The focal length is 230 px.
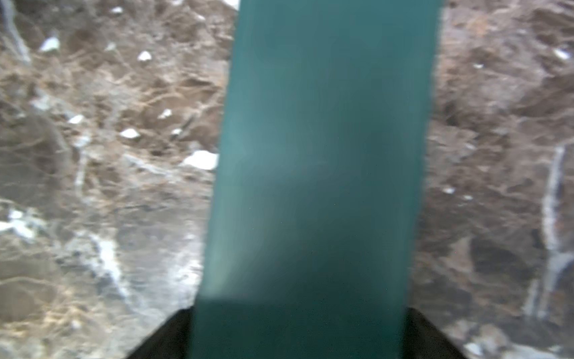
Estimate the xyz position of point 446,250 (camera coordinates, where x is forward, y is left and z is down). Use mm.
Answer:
(92, -67, 28)

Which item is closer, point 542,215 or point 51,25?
point 542,215

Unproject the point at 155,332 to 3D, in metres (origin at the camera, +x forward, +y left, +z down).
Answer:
(0.076, 0.044, 0.048)

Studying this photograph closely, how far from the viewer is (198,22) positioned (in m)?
0.10

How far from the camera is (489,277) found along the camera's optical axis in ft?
0.30

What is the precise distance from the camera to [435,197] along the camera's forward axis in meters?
0.09

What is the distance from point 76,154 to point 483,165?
0.18 meters

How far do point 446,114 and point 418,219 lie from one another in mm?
44

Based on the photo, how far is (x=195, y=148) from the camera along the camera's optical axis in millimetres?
103

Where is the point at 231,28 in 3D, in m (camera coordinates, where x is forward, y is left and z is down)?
(0.103, 0.025, -0.063)

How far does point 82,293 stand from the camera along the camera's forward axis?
10.5 cm

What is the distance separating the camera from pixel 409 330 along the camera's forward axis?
0.08m

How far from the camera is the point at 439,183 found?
9.4 cm

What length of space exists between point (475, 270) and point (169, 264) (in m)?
0.13

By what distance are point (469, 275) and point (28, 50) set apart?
22.1cm

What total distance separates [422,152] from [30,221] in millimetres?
182

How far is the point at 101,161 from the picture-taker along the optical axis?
10.7cm

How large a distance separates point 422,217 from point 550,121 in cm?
6.4

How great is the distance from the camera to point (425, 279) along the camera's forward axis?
3.64 inches
